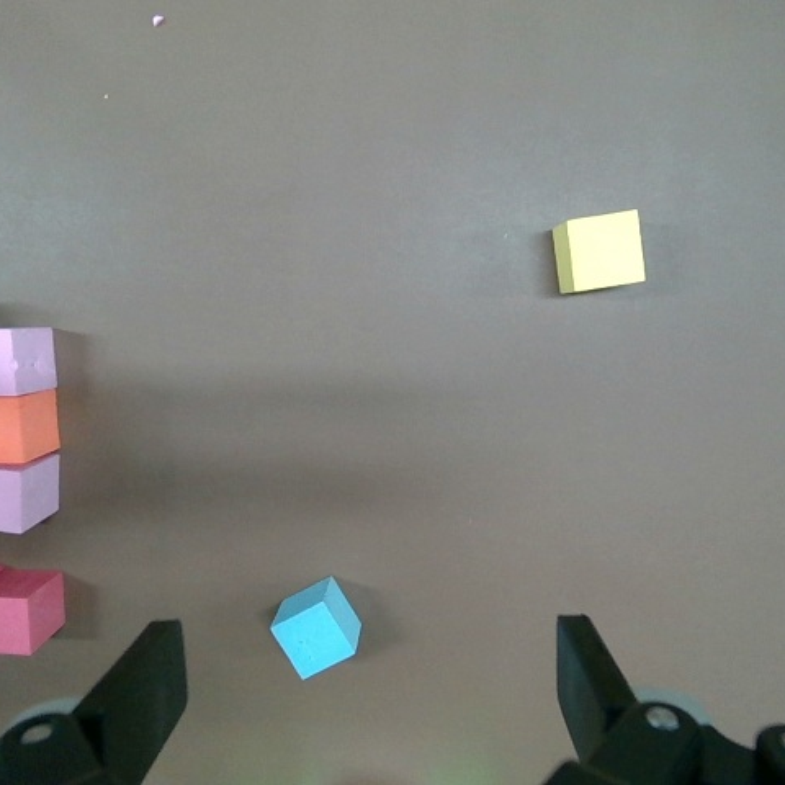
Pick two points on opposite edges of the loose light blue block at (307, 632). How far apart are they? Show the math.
Real size ≈ 7.7 cm
Edges: (280, 647), (353, 610)
Size in pixels = √((353 - 280)² + (647 - 610)²) = 82 px
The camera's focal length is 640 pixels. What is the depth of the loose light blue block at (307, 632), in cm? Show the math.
Depth = focal length · real size / size in pixels = 640 · 7.7 / 82 = 60.1 cm
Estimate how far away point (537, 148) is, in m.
0.566
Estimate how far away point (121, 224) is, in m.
0.593
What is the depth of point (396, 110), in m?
0.566
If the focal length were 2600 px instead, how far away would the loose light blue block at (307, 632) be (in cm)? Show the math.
Depth = focal length · real size / size in pixels = 2600 · 7.7 / 82 = 244.1 cm
